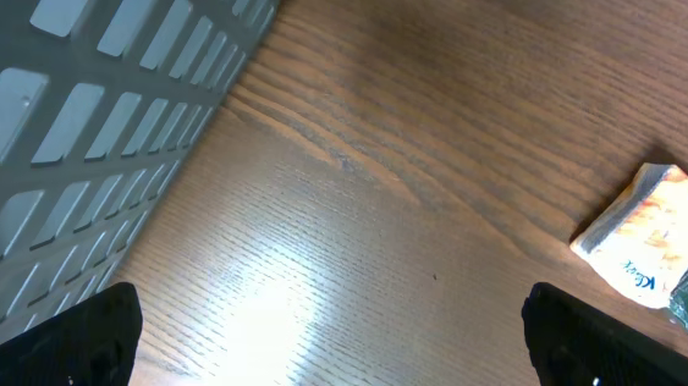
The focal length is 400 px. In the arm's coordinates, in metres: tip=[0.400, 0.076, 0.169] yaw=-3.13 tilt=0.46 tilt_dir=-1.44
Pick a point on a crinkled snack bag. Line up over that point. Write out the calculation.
Crinkled snack bag: at (651, 233)
Spot straight below the gripper: (341, 215)
Gap right in the picture ≈ 0.185 m
Gap up in the picture ≈ -0.004 m
Picture right, in the arm's axes = (cos(yaw), sin(yaw)) = (cos(-3.13), sin(-3.13)) = (-1.000, -0.012)
Picture up, in the arm's axes = (-sin(yaw), cos(yaw)) = (0.012, -1.000)
Move = gap right · picture right + gap up · picture up = 0.185 · (-1.000, -0.012) + (-0.004) · (0.012, -1.000) = (-0.185, 0.002) m
New position = tip + move = (0.400, 0.076) + (-0.185, 0.002) = (0.215, 0.078) m
Length of the move = √((-0.185)² + 0.002²) = 0.185 m
Lined up already (within 0.02 m)? 0.185 ≥ 0.02, so no
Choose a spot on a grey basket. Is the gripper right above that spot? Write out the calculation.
Grey basket: at (98, 37)
Spot straight below the gripper: (341, 215)
Gap right in the picture ≈ -0.067 m
Gap up in the picture ≈ 0.071 m
Picture right, in the arm's axes = (cos(yaw), sin(yaw)) = (cos(-3.13), sin(-3.13)) = (-1.000, -0.012)
Picture up, in the arm's axes = (-sin(yaw), cos(yaw)) = (0.012, -1.000)
Move = gap right · picture right + gap up · picture up = -0.067 · (-1.000, -0.012) + 0.071 · (0.012, -1.000) = (0.068, -0.070) m
New position = tip + move = (0.400, 0.076) + (0.068, -0.070) = (0.468, 0.006) m
Length of the move = √(0.068² + (-0.070)²) = 0.098 m
Lined up (within 0.02 m)? 0.098 ≥ 0.02, so no
